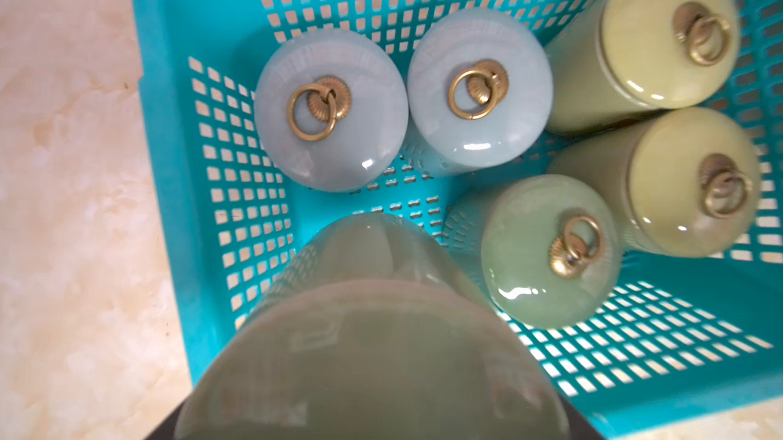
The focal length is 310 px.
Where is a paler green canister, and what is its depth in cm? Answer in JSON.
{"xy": [674, 171], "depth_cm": 16.2}
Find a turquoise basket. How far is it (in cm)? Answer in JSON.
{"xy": [690, 344], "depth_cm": 17.7}
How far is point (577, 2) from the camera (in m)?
0.217
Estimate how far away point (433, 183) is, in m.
0.251
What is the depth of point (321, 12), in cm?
18.6
